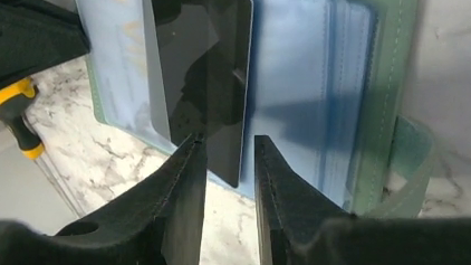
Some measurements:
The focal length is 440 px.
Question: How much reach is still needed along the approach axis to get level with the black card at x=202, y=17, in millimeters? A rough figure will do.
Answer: 37 millimetres

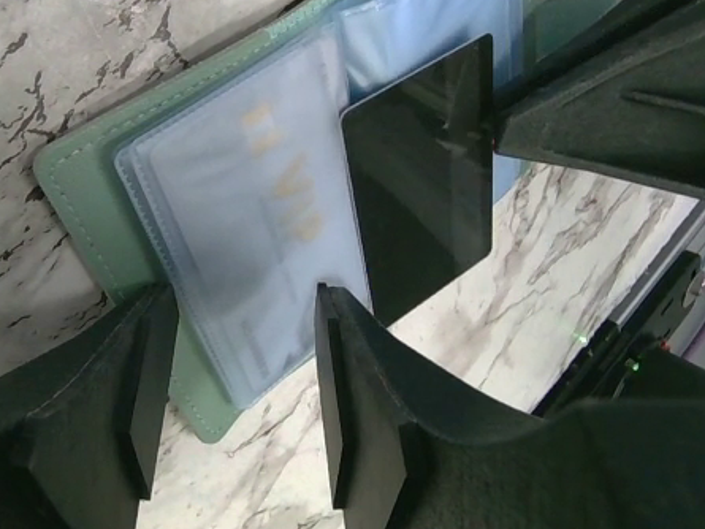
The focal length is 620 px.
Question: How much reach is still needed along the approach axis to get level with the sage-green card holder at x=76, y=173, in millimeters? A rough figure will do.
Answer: 8 millimetres

